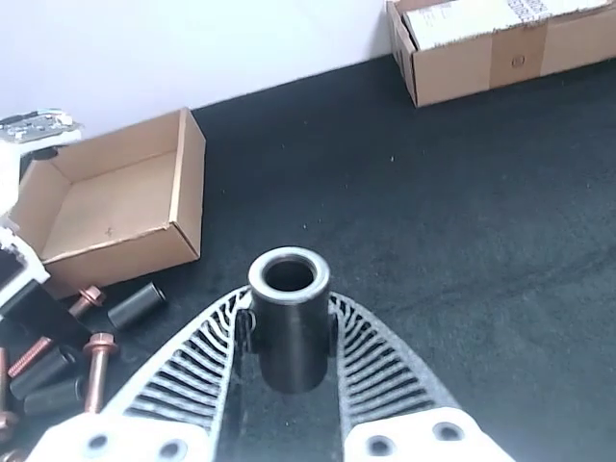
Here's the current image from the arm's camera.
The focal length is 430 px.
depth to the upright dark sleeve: 10.7 centimetres
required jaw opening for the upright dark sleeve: 1.9 centimetres
